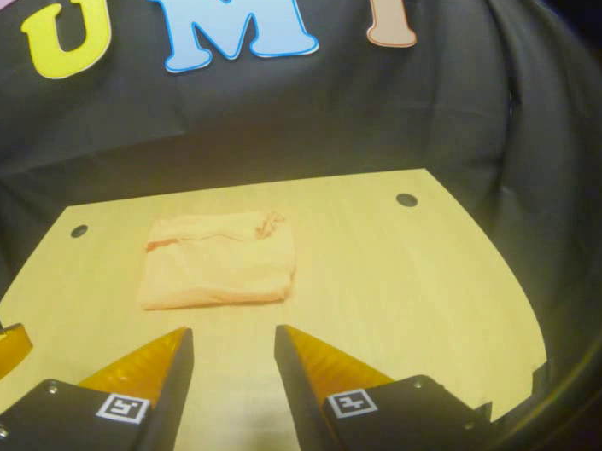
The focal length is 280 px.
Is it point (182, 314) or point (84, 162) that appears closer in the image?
point (182, 314)

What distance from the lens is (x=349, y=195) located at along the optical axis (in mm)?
701

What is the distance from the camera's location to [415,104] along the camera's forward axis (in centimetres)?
65.5

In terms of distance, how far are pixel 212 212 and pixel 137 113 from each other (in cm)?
35.4

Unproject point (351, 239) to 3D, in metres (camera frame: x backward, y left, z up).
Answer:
(-0.563, -0.105, -0.032)

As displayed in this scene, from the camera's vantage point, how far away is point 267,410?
10.74 inches

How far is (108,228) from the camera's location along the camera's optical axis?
1.921 ft

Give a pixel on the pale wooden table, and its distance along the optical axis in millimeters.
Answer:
(418, 291), 438 millimeters

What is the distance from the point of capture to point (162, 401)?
0.237 feet

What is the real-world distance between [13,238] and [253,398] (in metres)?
1.26

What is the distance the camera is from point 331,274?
0.48 metres

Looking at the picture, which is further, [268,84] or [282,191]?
[282,191]

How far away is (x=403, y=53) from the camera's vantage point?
552 mm

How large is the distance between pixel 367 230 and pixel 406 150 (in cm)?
36.0

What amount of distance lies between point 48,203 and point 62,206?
0.228 feet

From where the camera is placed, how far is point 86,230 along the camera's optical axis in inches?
22.77

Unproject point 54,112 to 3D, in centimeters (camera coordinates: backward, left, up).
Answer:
(-46.6, 66.1, 36.6)
